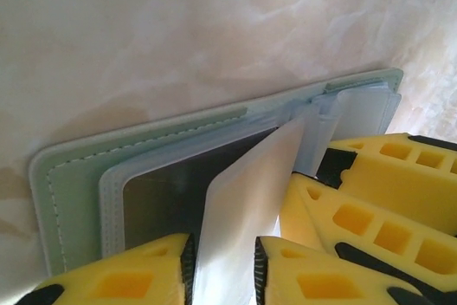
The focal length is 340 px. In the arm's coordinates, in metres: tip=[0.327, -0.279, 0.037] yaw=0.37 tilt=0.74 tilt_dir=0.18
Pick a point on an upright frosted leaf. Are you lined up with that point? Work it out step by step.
Upright frosted leaf: pixel (246, 193)
Spot straight below the gripper: (200, 227)
Error right in the picture ≈ 0.012 m
Error up in the picture ≈ 0.011 m
Picture right, in the arm's axes = (cos(yaw), sin(yaw)) = (cos(0.37), sin(0.37)) = (0.932, 0.362)
Picture up, in the arm's axes = (-sin(yaw), cos(yaw)) = (-0.362, 0.932)
Move = error right × picture right + error up × picture up = 0.012 × (0.932, 0.362) + 0.011 × (-0.362, 0.932) = (0.007, 0.015) m
New position = tip + move = (0.327, -0.279) + (0.007, 0.015) = (0.334, -0.264) m
Distance to move = √(0.007² + 0.015²) = 0.017 m
Lined up (within 0.02 m)? 0.017 < 0.02, so yes
